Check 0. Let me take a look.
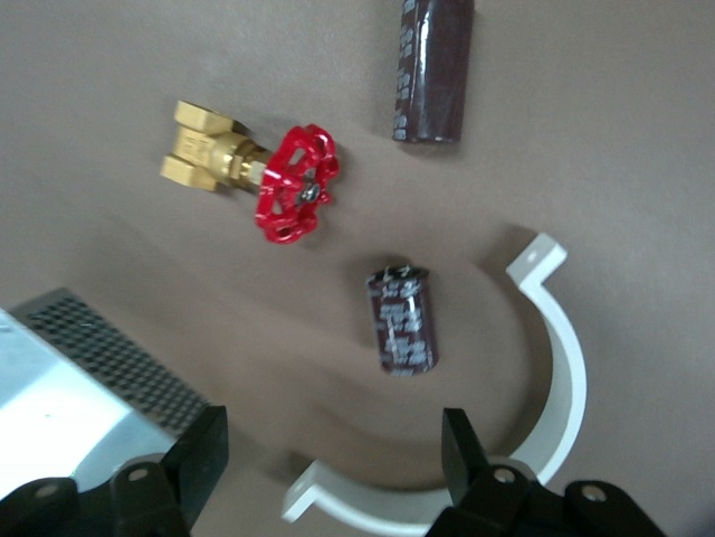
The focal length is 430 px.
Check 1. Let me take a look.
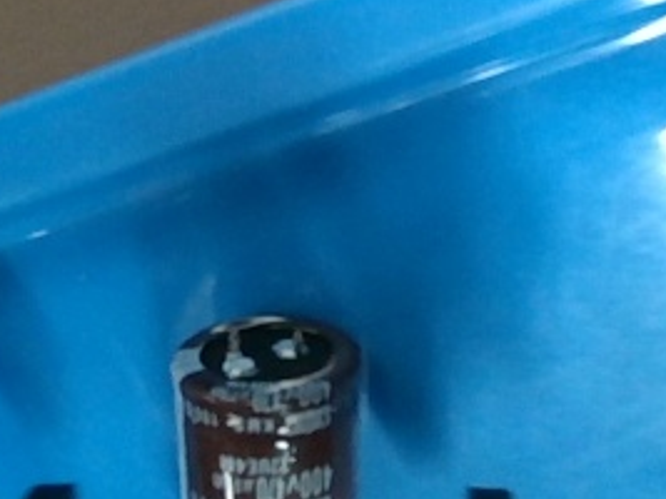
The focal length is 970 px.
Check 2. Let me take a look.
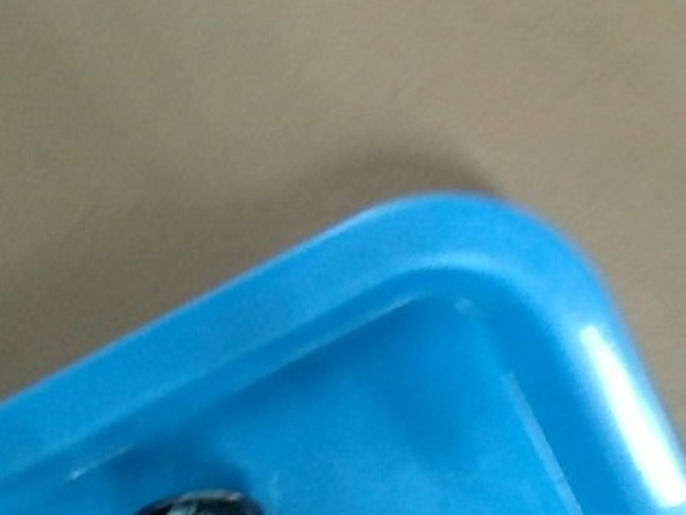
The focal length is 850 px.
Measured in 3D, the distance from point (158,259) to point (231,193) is 2.2 centimetres.
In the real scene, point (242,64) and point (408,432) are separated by 9.0 centimetres, point to point.
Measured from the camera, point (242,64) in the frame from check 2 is 18.9 centimetres away.
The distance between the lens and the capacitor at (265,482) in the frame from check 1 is 14.6 centimetres.
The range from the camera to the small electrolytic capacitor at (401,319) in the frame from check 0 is 20.4 centimetres.
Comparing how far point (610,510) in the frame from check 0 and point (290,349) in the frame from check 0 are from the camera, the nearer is point (610,510) in the frame from check 0.
